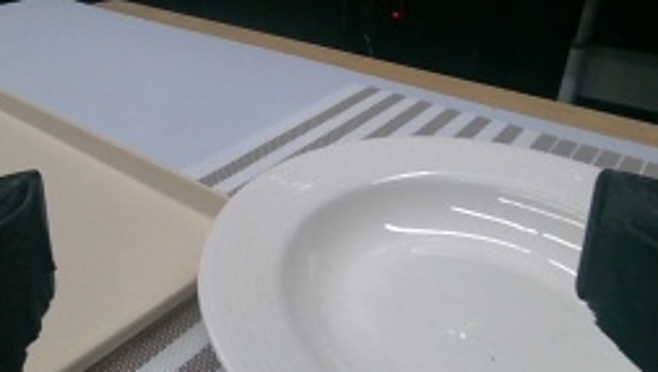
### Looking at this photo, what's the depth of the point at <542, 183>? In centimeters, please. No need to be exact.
28 cm.

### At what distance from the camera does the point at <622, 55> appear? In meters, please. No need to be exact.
1.62 m.

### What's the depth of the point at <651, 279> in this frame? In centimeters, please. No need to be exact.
8 cm.

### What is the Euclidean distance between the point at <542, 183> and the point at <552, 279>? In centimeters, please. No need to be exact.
5 cm.

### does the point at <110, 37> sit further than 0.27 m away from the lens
Yes.

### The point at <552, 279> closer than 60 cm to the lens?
Yes.

